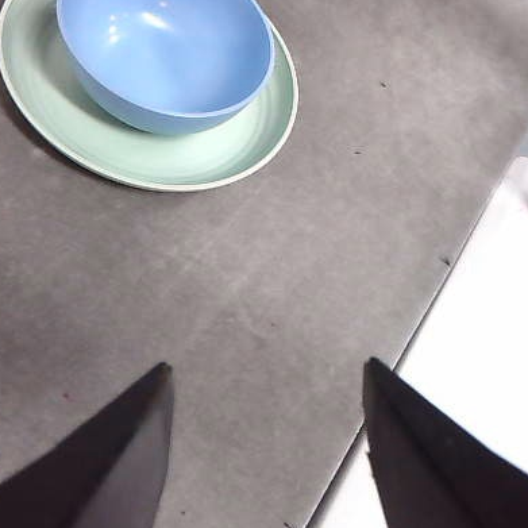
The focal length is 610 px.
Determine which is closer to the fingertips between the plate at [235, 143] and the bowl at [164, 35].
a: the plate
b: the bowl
a

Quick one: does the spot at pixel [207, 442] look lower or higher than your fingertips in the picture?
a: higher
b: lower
b

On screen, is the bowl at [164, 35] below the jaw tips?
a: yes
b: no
b

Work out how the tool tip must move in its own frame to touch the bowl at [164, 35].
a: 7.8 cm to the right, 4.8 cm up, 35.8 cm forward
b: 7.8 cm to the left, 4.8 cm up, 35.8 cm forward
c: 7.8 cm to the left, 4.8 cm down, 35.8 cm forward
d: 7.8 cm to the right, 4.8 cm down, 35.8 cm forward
b

